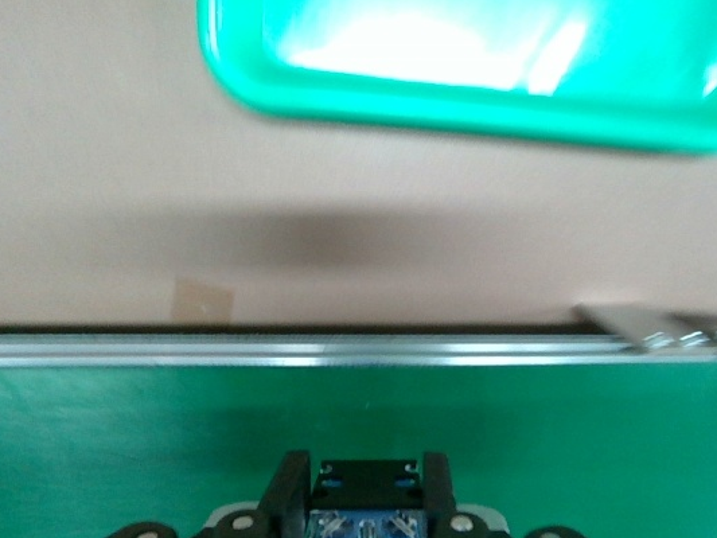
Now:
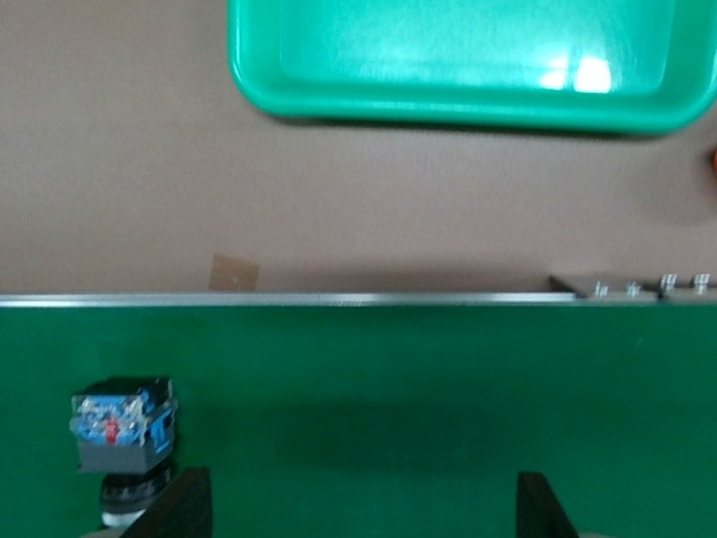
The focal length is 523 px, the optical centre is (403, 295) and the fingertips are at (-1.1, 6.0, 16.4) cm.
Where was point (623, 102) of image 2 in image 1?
[675, 116]
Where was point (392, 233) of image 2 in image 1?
[397, 256]
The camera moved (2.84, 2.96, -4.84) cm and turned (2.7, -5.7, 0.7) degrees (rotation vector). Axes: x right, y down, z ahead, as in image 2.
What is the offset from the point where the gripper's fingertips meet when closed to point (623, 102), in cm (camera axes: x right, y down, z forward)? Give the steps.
In image 1: (675, 116)
Lens distortion: small
Corrected for the turn = (675, 116) rotated by (-2.7, 5.7, -0.7) degrees = (738, 130)
Parallax in x = 738 - 623 = 115 px
Pixels from centre = 738 - 403 = 335 px
Depth = (focal length · move right - pixels from centre · move ahead) / parallax = (523 · 2.84 - 335 · (-4.84)) / 115 = (1485.32 - (-1621.4)) / 115 = 3106.72 / 115 = 27.0 cm
Right of the camera ≈ 11.5 cm
Down from the camera ≈ -10.1 cm
From the fingertips = (right, down, depth) - fingertips = (11.5, -10.1, 27.0) - (-1.1, 6.0, 16.4) = (12.6, -16.1, 10.6) cm
Between the fingers? no
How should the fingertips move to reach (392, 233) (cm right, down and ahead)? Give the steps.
In image 1: (397, 256)
Lens distortion: small
Corrected for the turn = (397, 256) rotated by (-2.7, 5.7, -0.7) degrees = (449, 280)
Parallax in x = 449 - 392 = 57 px
Pixels from centre = 449 - 403 = 46 px
Depth = (focal length · move right - pixels from centre · move ahead) / parallax = (523 · 2.84 - 46 · (-4.84)) / 57 = (1485.32 - (-222.64)) / 57 = 1707.96 / 57 = 30.0 cm
Right of the camera = (x - centre x) · depth / focal length = (392 - 403) · 30.0 / 523 = -0.6 cm
Down from the camera = (y - centre y) · depth / focal length = (233 - 295) · 30.0 / 523 = -3.6 cm
From the fingertips = (right, down, depth) - fingertips = (-0.6, -3.6, 30.0) - (-1.1, 6.0, 16.4) = (0.5, -9.6, 13.6) cm
Between the fingers? no
